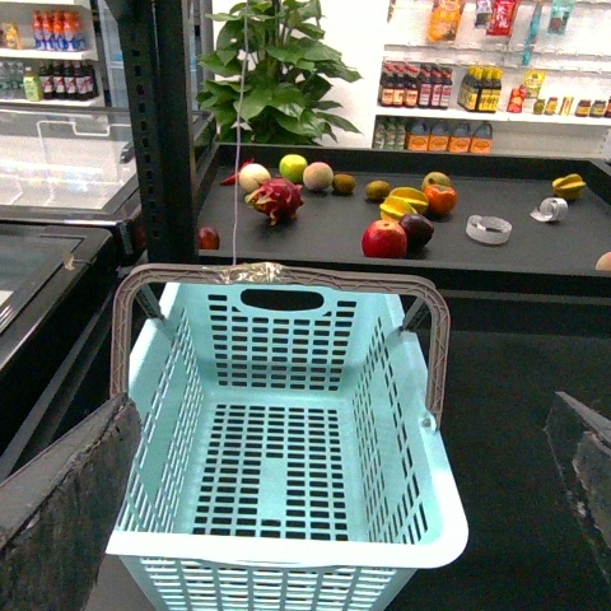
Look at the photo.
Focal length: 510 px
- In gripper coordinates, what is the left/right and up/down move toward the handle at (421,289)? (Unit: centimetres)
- Move 10.5 cm to the right and 13.2 cm down.
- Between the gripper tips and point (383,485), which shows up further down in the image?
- In the image, point (383,485) appears further down.
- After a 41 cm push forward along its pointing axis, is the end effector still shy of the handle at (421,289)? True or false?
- False
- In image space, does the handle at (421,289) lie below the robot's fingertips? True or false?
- False.
